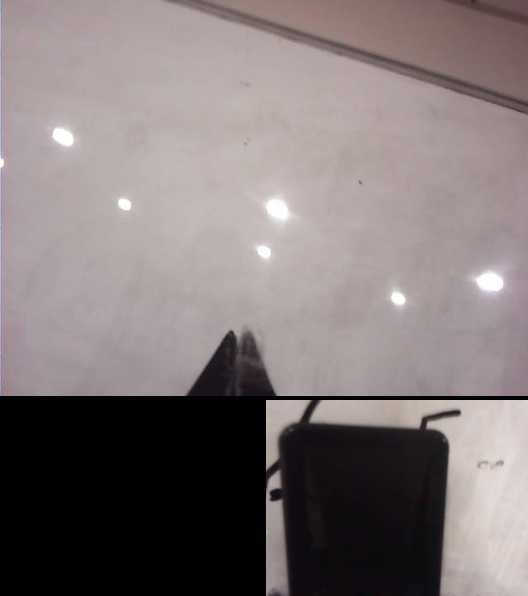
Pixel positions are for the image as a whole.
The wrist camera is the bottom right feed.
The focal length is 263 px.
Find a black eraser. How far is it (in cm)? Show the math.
Location: (364, 530)
Opposite edges: (285, 531), (442, 531)
Apparent span = 442 - 285 = 157 px
Real span ≈ 6.0 cm
Depth = focal length × real span / apparent span = 263 × 6.0 / 157 = 10.1 cm
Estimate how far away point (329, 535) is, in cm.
9.6
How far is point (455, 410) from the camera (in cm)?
10.2
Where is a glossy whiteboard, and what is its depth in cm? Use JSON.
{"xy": [512, 534], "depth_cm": 12.2}
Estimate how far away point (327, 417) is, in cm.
9.1
